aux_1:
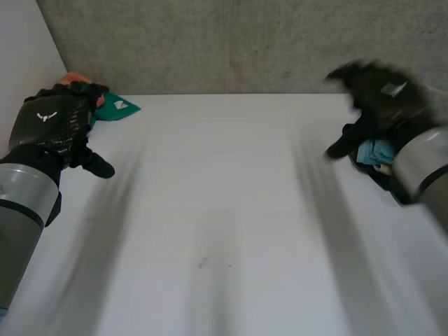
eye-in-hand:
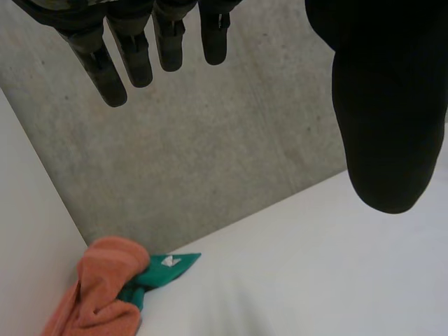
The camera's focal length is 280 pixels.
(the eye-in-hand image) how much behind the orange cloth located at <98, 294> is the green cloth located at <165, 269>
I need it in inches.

It's 5.7 inches farther away.

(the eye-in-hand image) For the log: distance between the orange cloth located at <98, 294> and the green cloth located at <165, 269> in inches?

The distance is about 6.6 inches.

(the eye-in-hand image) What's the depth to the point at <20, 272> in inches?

18.0 inches or so.

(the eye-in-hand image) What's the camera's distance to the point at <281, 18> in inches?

It's roughly 28.0 inches from the lens.

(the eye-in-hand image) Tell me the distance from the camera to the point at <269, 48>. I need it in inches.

Approximately 28.2 inches.

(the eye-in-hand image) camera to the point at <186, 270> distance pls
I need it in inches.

The camera is 23.5 inches from the point at <186, 270>.

